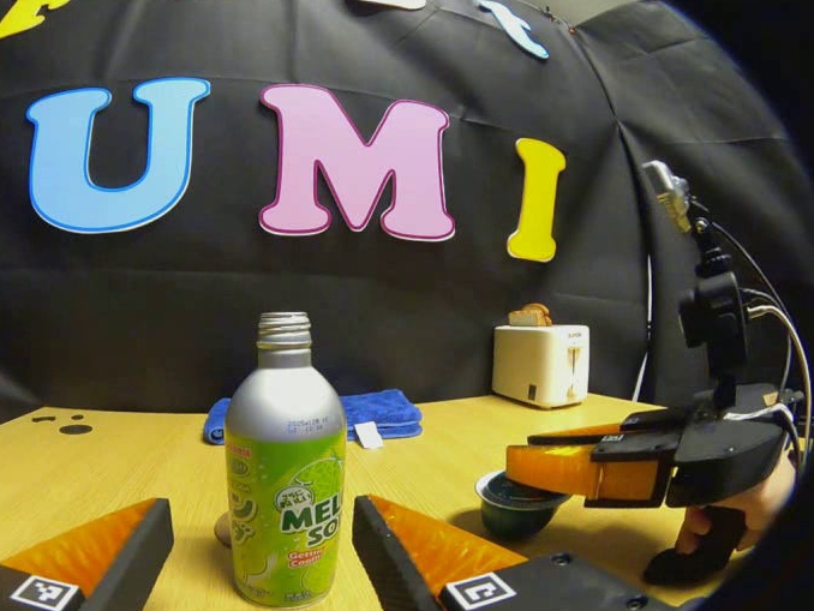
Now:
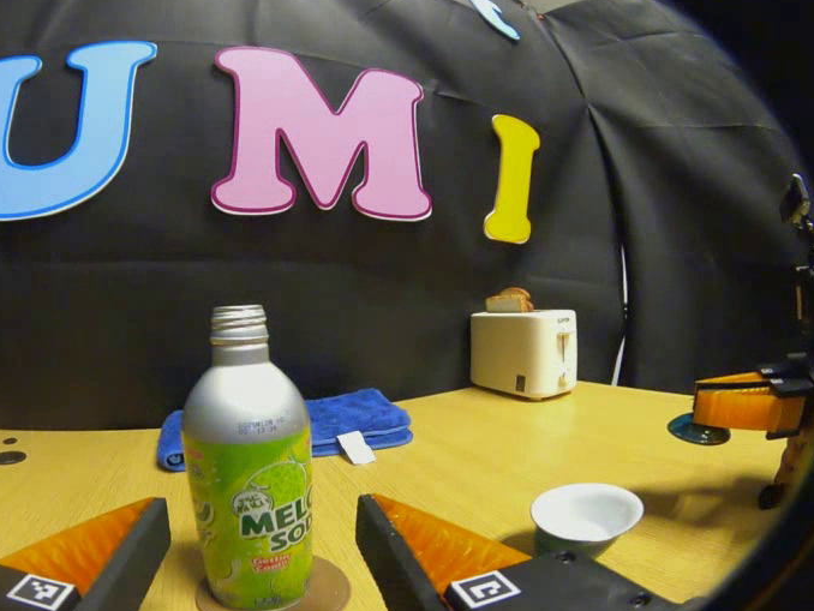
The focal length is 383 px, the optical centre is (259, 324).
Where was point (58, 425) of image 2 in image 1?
[120, 407]
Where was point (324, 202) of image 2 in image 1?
[356, 225]
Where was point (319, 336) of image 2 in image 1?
[354, 342]
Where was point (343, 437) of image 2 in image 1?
[360, 426]
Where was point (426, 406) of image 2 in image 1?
[448, 410]
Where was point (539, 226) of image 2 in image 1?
[565, 245]
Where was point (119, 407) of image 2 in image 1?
[176, 394]
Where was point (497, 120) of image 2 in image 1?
[522, 144]
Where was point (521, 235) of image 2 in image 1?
[545, 254]
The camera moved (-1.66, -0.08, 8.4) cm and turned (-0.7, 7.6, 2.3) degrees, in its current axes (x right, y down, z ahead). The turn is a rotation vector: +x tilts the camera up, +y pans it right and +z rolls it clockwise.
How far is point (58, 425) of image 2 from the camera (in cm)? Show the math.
In image 1: (120, 407)
Lens distortion: too large to triangulate
Depth by eye ≈ 45.5 cm
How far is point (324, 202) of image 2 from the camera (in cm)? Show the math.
In image 1: (356, 225)
Lens distortion: too large to triangulate
Depth by eye ≈ 45.2 cm
